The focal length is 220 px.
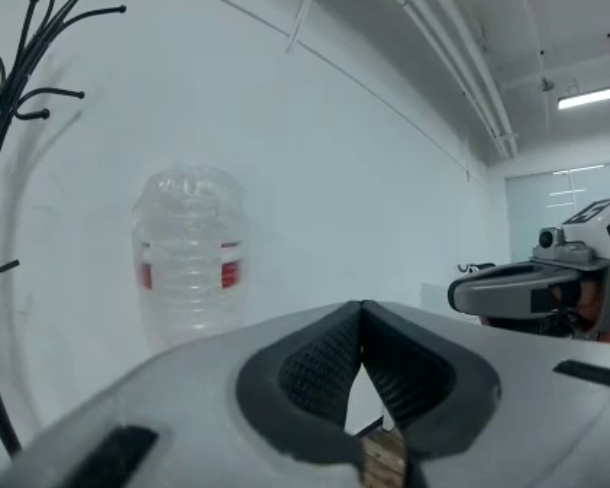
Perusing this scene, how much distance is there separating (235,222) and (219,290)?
159mm

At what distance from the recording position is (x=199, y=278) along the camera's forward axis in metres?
0.476

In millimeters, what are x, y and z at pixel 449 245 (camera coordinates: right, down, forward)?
(1295, 63, 1720)

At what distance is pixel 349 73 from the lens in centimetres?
101.3

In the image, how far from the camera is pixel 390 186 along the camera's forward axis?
1241mm

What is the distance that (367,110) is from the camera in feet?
3.634

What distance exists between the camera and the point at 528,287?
0.107 meters

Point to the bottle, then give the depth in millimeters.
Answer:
(187,245), 451 millimeters

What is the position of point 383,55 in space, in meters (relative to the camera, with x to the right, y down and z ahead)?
(0.523, -1.396, 1.171)

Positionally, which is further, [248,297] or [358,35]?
[358,35]

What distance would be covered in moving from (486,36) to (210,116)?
122.10 inches

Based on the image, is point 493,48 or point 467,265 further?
point 493,48

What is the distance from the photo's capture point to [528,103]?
1.775 m

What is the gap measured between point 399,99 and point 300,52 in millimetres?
879

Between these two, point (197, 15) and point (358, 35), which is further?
point (358, 35)

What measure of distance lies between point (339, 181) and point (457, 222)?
155.4 centimetres

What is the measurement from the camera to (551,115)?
1.545 meters

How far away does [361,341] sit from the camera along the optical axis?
0.106 metres
